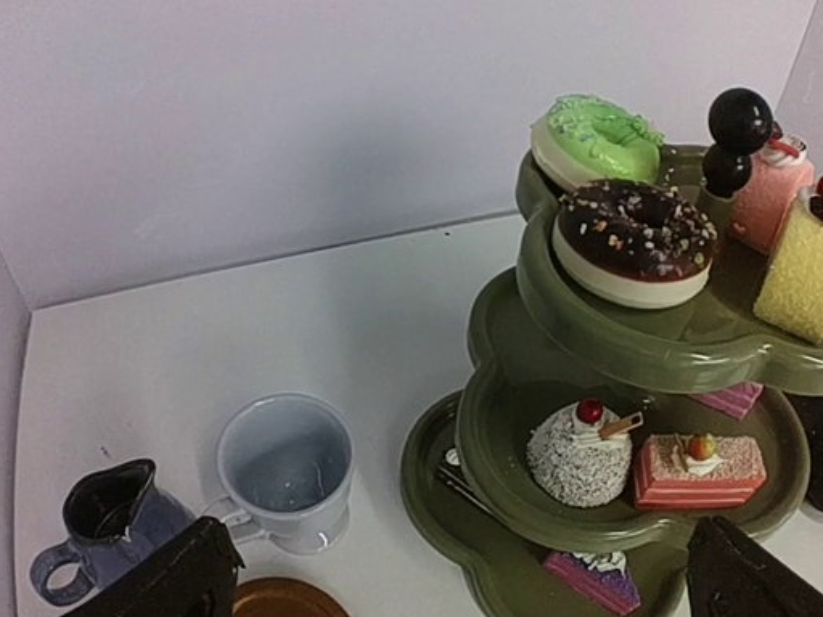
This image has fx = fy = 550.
Want the white cup farther from the image centre? Push it from which side, right or left? Right.
Which half of the picture (right or left) would you mask so that the white cup disappears? Left.
